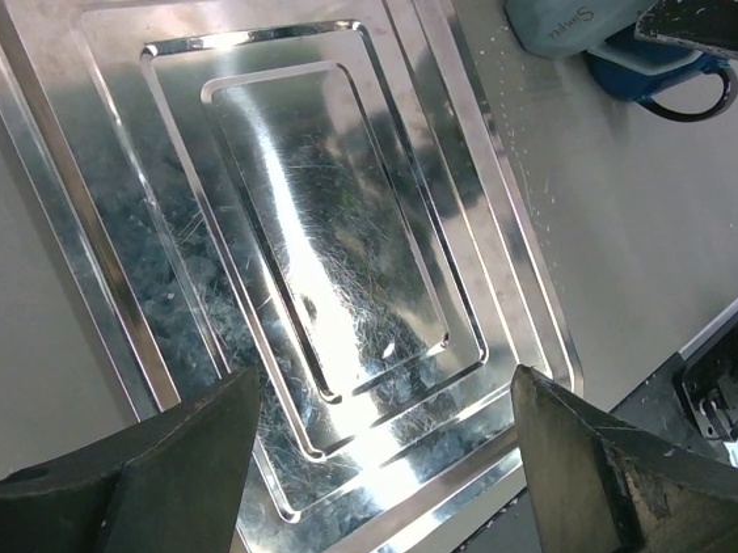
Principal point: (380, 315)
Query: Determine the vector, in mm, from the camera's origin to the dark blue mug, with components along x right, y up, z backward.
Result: 181, 178, -367
